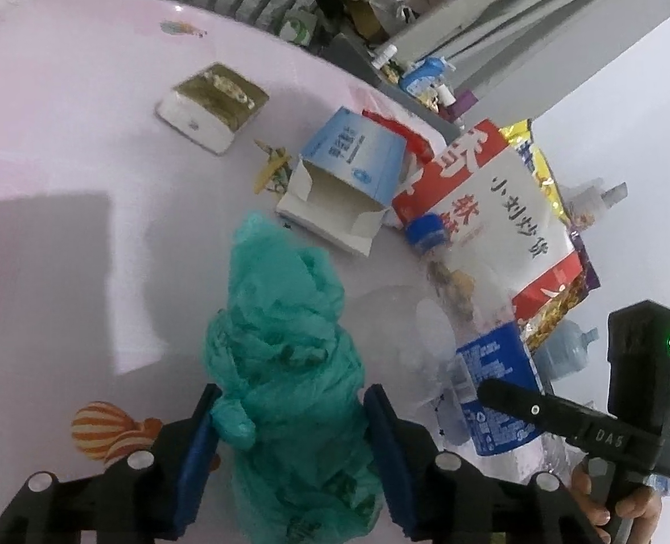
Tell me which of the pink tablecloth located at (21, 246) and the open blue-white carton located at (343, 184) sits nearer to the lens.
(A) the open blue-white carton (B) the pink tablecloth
(B)
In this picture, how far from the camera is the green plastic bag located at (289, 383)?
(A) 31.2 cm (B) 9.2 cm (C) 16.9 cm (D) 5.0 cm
(B)
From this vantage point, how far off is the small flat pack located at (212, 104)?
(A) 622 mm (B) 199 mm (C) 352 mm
(B)
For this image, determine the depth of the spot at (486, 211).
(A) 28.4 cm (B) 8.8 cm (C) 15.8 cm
(A)
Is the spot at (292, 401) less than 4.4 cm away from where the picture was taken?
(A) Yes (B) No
(B)
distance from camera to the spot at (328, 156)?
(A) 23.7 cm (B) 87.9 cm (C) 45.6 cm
(A)
